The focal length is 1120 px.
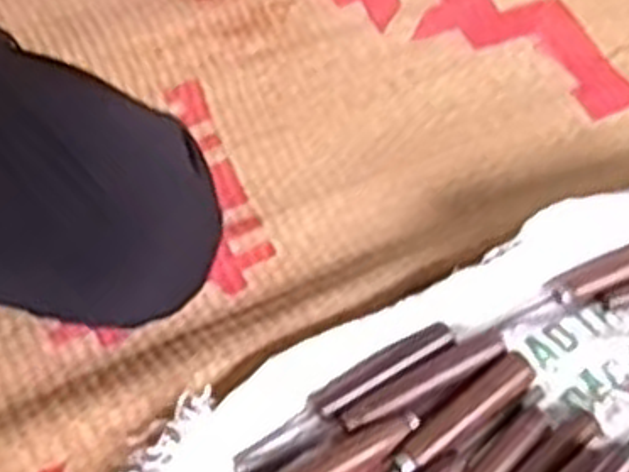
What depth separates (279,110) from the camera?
0.89m

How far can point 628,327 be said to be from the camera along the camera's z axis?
30.24 inches

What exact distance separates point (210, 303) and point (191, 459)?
11.8 centimetres

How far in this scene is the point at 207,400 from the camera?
28.11 inches

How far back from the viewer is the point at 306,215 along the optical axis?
2.702ft

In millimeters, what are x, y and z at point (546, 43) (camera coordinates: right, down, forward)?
(195, -162, 925)

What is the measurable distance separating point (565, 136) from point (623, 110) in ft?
0.19

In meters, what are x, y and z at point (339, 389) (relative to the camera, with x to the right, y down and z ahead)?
(0.016, 0.099, 0.736)

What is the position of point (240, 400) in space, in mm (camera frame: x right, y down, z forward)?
(-46, 103, 720)

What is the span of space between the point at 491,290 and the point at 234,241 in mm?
187

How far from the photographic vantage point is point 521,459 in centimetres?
70.7

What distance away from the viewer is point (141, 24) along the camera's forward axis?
93.1 cm

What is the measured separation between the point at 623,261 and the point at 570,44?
22.4 centimetres

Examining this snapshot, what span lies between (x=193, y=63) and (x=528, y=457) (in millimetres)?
418

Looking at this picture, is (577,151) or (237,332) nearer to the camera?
(237,332)

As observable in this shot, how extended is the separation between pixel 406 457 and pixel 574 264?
18.7 centimetres

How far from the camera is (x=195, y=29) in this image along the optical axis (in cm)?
93.2

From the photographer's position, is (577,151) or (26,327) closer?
(26,327)

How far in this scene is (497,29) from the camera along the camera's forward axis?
936mm

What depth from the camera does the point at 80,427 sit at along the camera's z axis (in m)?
0.72
